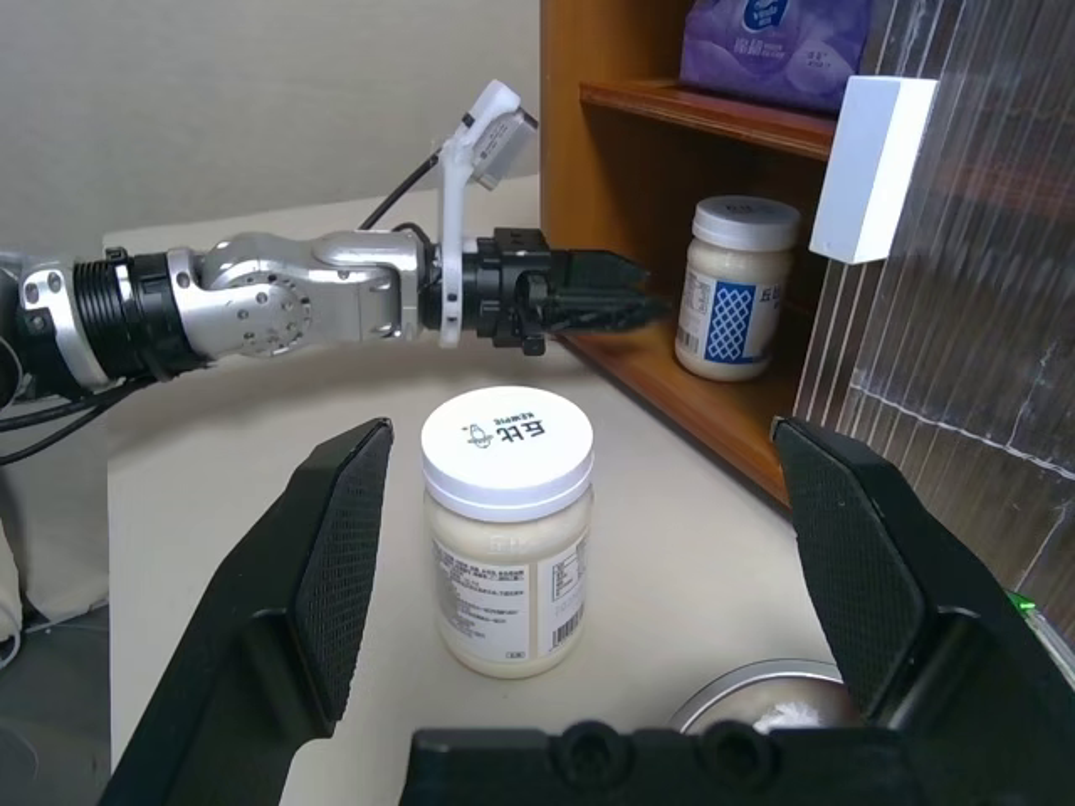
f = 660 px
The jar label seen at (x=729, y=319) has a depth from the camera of 32.4 cm.
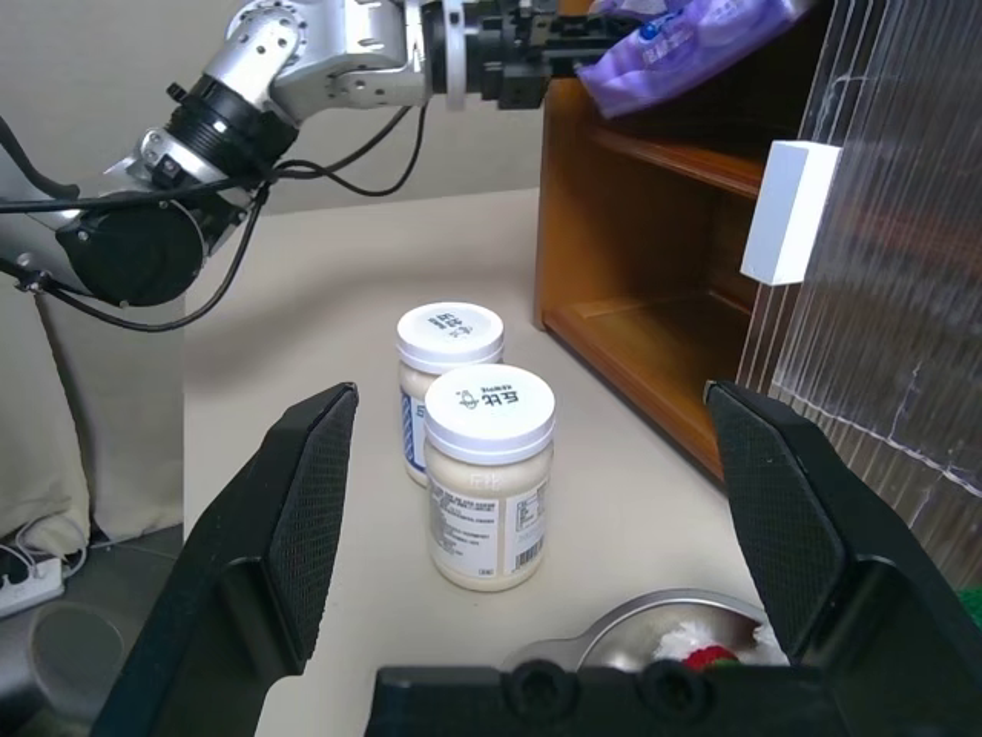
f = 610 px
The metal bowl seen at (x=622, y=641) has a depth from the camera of 21.0 cm.
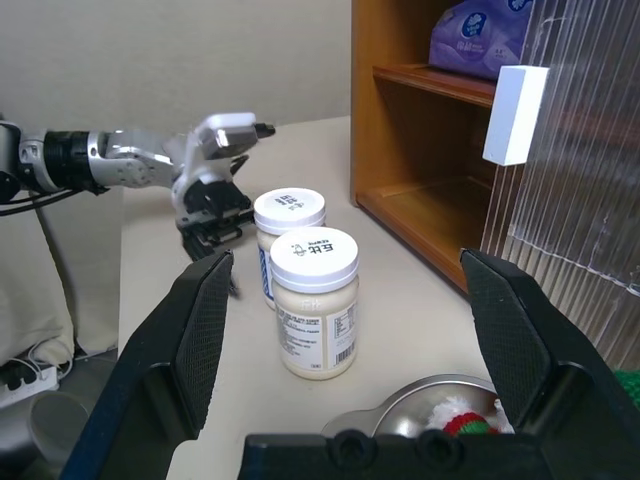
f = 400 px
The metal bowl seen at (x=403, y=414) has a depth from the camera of 20.1 cm.
